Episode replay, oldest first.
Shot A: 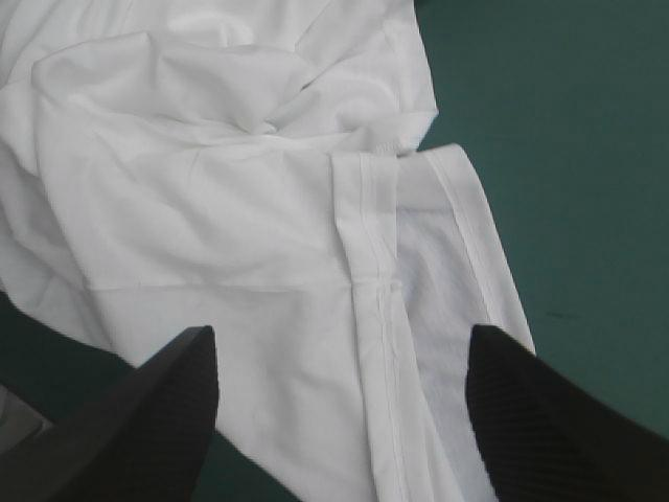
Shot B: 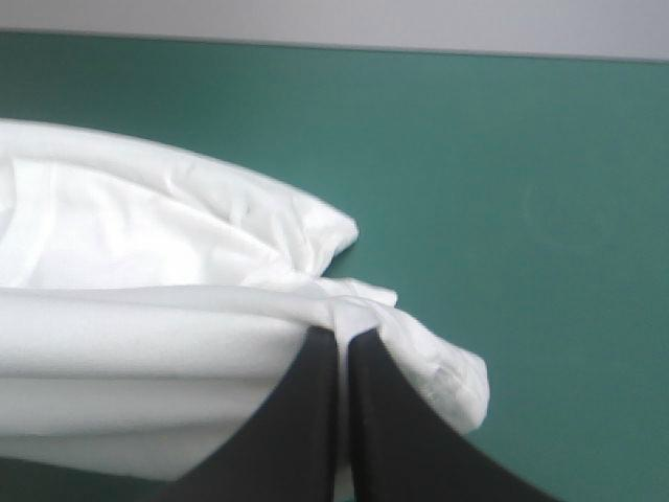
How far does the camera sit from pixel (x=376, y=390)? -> 0.088m.
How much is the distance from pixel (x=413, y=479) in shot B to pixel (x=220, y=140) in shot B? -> 0.341m.
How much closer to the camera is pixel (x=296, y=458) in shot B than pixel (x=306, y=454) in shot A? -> 0.221m.
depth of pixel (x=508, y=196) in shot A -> 0.320m.
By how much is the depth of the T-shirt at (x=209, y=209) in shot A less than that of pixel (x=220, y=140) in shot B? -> 0.080m.
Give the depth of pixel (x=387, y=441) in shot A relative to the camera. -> 0.292m.
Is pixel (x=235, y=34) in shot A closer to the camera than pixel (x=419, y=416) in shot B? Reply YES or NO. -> NO.
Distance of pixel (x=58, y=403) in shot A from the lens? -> 0.309m.
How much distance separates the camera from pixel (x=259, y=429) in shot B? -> 0.077m.
